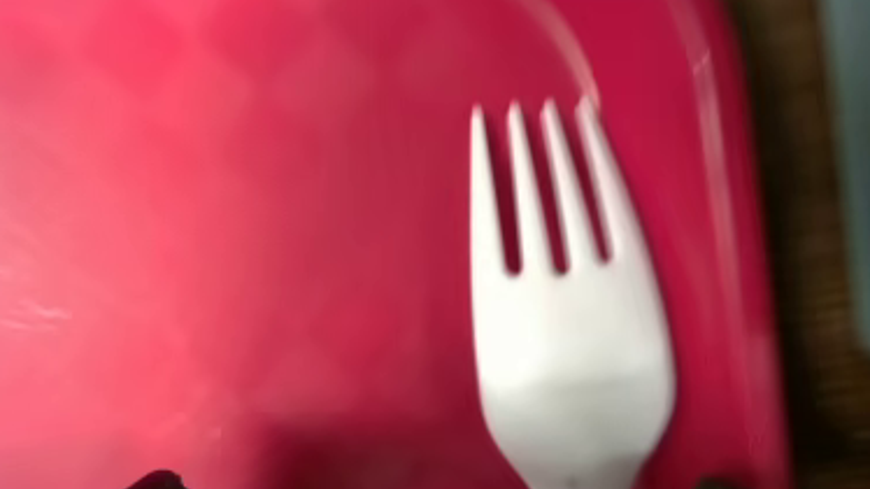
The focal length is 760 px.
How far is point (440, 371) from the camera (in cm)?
10.9
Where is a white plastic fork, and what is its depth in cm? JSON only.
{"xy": [566, 376], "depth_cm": 10.1}
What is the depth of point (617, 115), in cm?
10.5
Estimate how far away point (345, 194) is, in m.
0.109
